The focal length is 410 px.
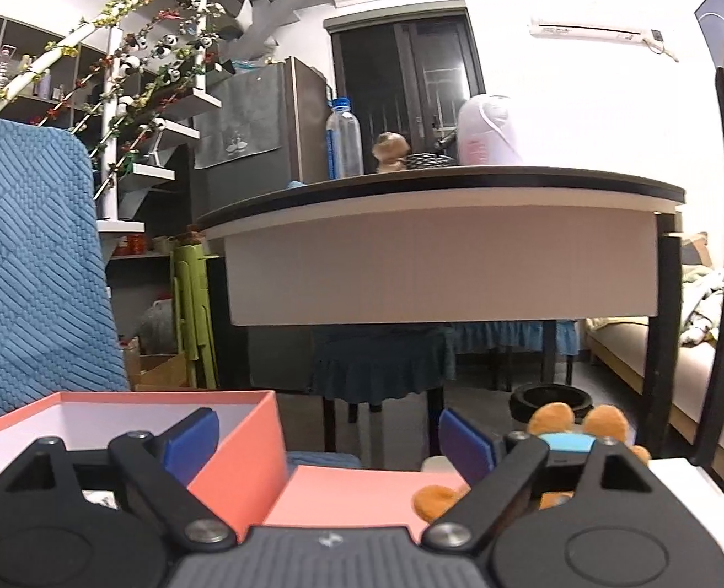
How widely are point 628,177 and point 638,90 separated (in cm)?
227.6

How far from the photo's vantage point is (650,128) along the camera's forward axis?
6.205ft

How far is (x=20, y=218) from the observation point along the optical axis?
40.7cm

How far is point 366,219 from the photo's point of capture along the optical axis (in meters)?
0.563

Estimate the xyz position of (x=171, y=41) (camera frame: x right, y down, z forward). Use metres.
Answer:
(-0.763, -1.077, 1.347)

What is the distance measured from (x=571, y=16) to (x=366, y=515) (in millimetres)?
2734

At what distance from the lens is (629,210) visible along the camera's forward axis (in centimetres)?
48.0

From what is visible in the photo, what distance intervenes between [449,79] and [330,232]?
2268mm

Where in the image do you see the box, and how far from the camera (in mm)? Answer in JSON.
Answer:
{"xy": [238, 456], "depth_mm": 299}

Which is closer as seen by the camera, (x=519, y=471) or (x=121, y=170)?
(x=519, y=471)

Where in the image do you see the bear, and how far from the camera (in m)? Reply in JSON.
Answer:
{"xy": [552, 419], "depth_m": 0.335}

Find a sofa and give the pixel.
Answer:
(697, 379)

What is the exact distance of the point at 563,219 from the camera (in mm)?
500

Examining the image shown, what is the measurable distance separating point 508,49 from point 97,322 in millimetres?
2557

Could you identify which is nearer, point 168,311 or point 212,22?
point 212,22

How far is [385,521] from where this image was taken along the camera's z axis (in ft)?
0.989

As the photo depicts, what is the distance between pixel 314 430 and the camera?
5.240 feet

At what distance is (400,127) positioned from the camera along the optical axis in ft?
7.935

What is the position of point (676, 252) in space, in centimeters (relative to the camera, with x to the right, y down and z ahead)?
(47.0, -6.9, 47.9)

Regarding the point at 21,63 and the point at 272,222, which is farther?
the point at 21,63
